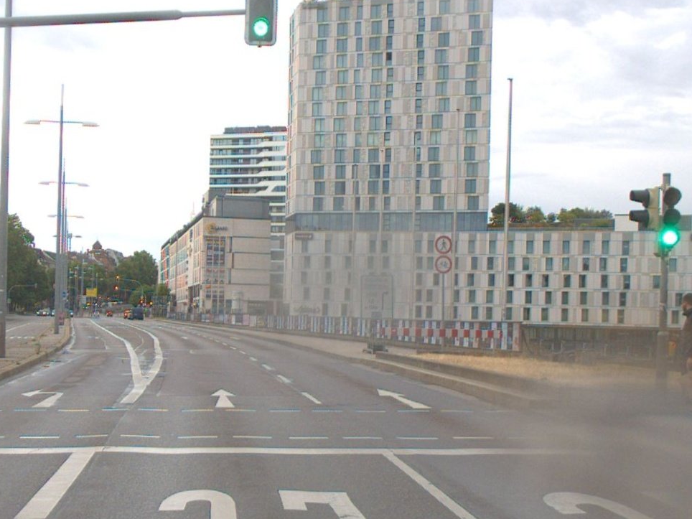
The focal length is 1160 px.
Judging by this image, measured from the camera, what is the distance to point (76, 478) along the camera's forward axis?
10.5 m

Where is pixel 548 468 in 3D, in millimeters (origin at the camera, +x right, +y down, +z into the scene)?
(2019, 2000, 11751)

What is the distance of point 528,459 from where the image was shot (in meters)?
12.5

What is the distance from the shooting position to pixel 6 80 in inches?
1358

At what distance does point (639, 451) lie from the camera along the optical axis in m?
13.4

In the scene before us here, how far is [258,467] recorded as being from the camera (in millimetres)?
11331

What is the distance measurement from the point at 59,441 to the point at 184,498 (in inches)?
172

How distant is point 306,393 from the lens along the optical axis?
22367mm

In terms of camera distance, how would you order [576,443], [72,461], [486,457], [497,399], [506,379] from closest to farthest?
[72,461], [486,457], [576,443], [497,399], [506,379]

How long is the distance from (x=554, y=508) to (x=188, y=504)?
9.67 ft

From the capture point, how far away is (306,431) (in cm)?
1513

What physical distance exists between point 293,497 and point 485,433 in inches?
230

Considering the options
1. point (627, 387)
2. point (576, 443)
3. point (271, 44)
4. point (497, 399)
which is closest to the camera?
point (576, 443)

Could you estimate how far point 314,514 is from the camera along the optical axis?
894 centimetres

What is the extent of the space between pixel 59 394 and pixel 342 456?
10.6 m

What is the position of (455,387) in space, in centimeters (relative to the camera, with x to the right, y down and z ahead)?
(227, 255, 2440)

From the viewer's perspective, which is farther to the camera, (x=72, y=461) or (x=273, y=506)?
(x=72, y=461)

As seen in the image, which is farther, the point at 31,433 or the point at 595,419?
the point at 595,419

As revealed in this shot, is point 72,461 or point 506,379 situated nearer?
point 72,461

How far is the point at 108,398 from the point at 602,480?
39.3 ft

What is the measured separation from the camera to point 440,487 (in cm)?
1039

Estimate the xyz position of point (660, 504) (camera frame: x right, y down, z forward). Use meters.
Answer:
(2.53, 1.89, 9.56)

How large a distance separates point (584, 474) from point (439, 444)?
8.85ft
